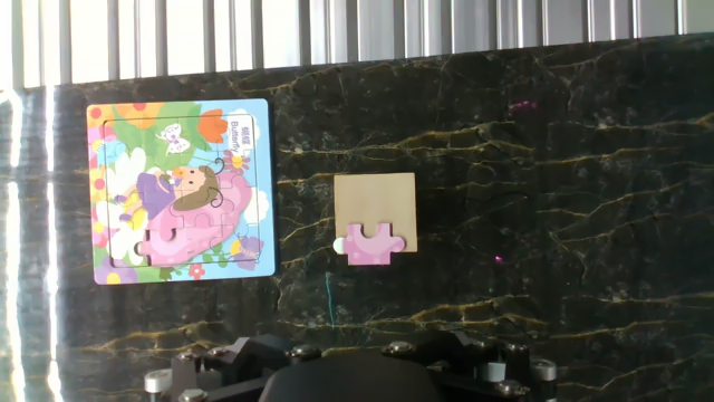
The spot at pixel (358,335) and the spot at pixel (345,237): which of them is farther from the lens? The spot at pixel (358,335) is more distant.
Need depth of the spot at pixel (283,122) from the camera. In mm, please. The depth is 425mm.
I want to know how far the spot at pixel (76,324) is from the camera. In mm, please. Approximately 421mm.
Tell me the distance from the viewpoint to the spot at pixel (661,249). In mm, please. Around 433mm.
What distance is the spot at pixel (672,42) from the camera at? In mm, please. I'd say 433mm.
